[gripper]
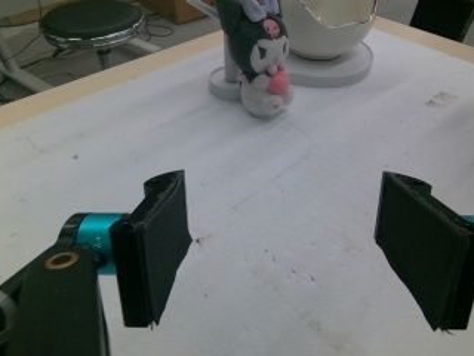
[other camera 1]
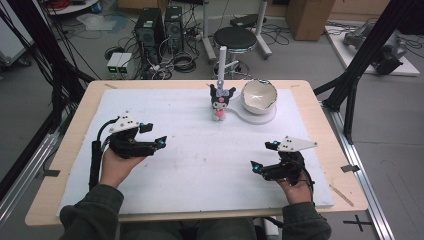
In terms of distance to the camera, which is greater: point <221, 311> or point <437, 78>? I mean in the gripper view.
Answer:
point <437, 78>
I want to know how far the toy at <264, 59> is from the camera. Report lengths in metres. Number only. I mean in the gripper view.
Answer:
0.315
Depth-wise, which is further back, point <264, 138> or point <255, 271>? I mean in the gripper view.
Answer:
point <264, 138>
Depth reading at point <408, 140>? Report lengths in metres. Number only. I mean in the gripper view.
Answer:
0.333
